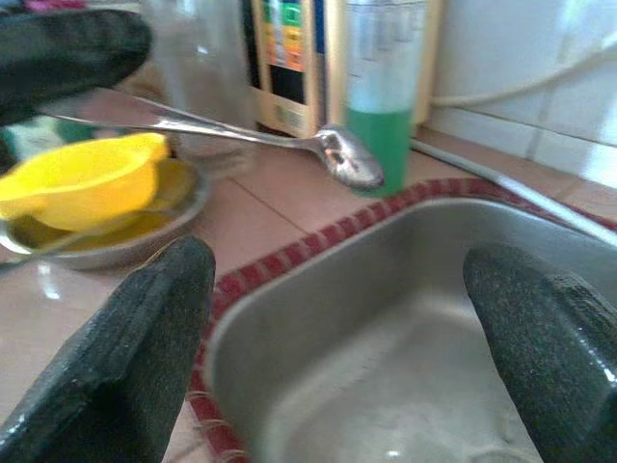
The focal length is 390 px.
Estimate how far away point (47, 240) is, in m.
0.29
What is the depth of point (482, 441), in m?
0.33
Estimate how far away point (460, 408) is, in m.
0.36
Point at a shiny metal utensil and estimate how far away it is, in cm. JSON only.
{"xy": [350, 163], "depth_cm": 21.7}
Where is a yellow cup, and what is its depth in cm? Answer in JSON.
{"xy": [87, 188], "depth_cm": 28.2}
